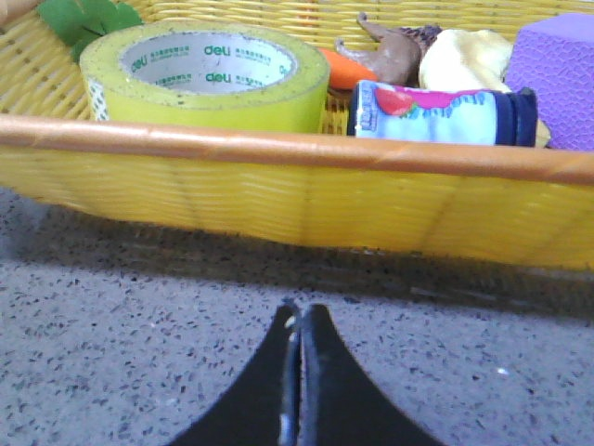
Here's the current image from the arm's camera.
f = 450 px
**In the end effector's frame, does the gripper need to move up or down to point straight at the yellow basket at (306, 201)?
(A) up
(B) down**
A

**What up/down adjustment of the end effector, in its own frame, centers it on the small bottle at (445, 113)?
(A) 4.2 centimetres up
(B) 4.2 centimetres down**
A

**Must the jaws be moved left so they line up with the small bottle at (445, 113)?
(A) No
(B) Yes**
A

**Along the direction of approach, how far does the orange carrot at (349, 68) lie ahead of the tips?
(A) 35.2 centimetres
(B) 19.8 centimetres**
B

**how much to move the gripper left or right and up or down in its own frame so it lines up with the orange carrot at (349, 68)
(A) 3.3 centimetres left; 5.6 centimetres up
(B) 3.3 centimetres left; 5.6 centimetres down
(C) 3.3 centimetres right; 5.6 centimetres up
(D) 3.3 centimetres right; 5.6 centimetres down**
C

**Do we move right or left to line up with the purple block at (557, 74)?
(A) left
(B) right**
B

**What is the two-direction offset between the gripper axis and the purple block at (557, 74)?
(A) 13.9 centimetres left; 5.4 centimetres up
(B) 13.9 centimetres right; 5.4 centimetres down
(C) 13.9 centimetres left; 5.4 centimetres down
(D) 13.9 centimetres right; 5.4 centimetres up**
D

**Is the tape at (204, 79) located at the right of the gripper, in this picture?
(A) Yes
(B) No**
B

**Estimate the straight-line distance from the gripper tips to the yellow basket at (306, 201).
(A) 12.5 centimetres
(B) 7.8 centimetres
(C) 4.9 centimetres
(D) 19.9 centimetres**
C

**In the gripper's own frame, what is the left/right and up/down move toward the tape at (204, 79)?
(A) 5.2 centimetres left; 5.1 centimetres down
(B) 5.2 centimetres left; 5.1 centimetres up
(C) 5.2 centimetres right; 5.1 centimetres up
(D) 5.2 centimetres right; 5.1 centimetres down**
B

